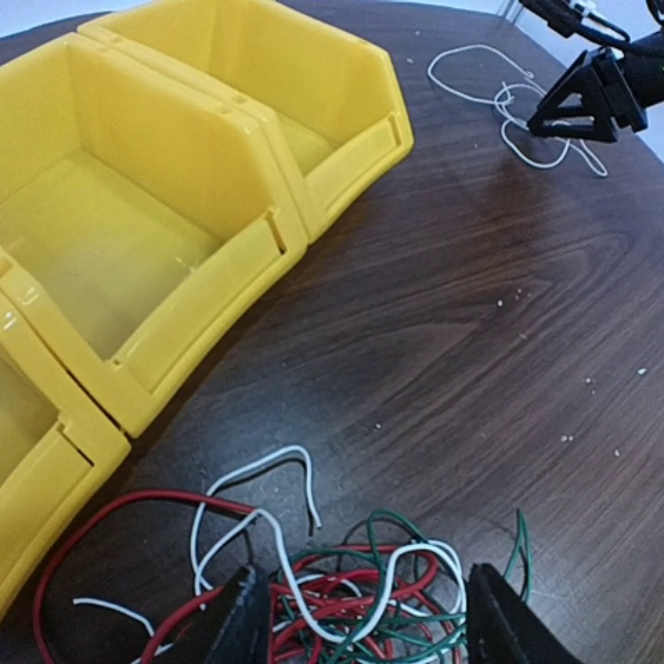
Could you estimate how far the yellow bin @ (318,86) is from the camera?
10.7 inches
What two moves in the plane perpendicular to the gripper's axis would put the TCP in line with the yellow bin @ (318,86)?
left 1.3 inches, then up 5.1 inches
